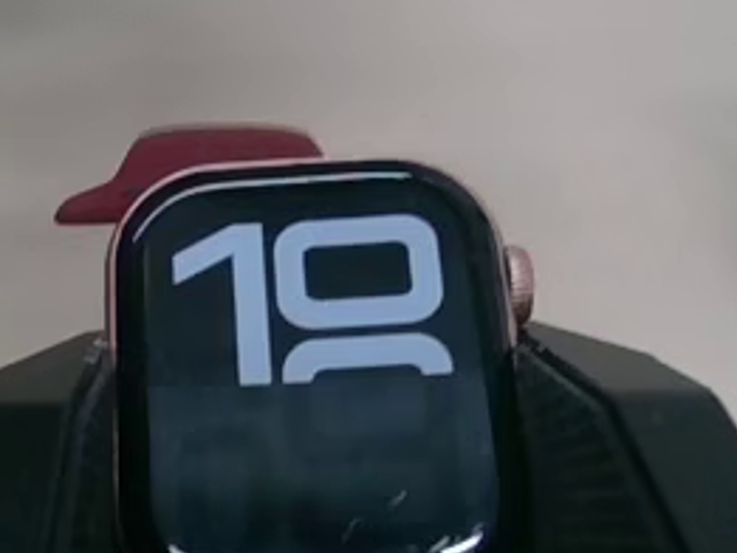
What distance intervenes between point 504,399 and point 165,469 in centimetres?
2.8

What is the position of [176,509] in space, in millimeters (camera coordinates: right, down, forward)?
(-15, 18, 87)

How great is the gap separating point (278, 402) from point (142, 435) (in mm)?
11

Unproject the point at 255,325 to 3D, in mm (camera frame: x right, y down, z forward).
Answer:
(-10, 4, 95)

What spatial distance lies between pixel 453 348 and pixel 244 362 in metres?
0.02

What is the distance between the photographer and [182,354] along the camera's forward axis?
0.305ft

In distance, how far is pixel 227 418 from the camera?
9.0 cm

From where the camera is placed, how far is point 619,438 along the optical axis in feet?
0.25

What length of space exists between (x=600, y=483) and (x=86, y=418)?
3.7 cm

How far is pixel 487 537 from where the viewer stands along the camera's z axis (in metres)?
0.09

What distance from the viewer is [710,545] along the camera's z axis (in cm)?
6.8

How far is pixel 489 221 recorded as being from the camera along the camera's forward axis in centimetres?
10.4

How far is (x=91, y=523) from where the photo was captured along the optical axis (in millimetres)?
77

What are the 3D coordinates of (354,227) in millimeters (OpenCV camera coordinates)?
(-1, -4, 99)

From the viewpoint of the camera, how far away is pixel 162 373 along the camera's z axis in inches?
3.63

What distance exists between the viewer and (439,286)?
3.85 inches
